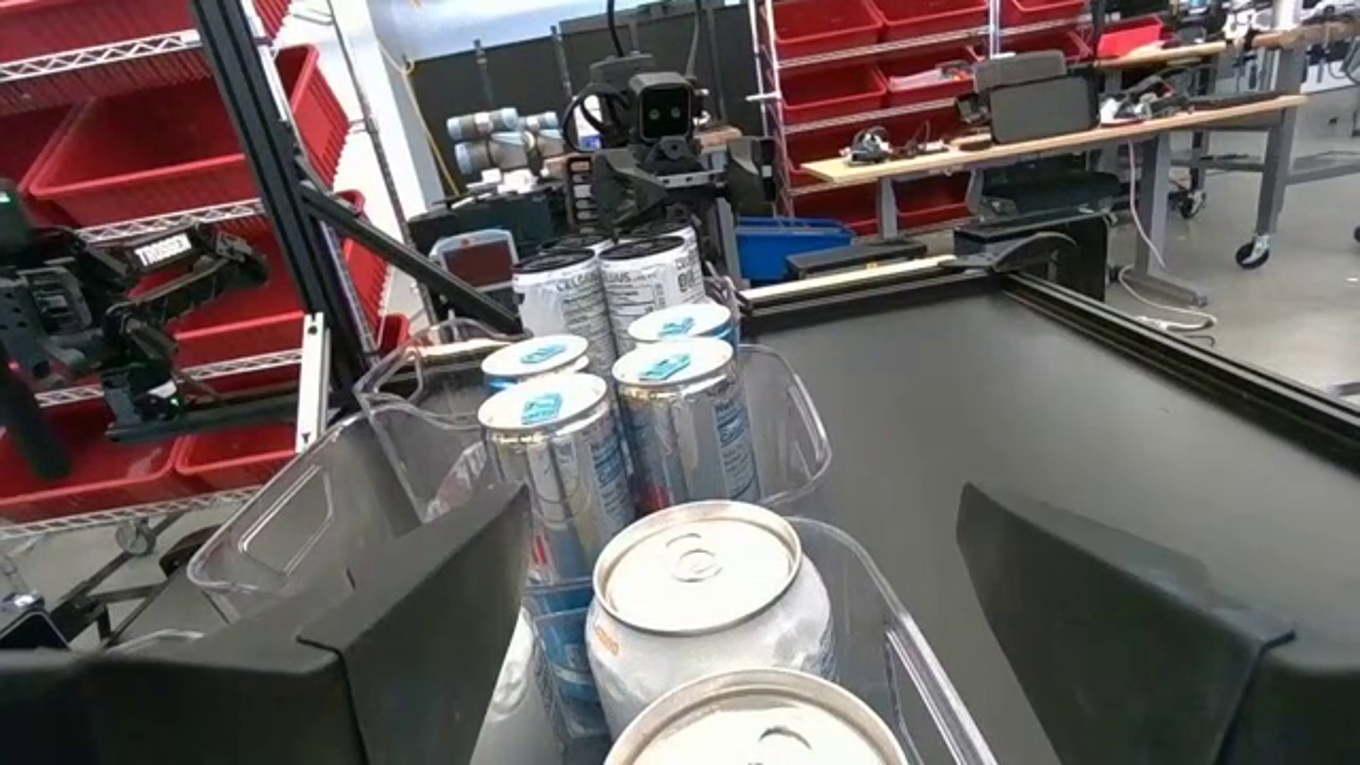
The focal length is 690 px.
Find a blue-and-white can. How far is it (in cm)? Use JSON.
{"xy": [676, 379], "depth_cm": 27.9}
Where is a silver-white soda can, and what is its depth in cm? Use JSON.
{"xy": [749, 715], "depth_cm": 13.5}
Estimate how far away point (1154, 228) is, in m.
3.209
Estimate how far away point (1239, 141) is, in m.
3.655
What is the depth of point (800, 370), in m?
0.646
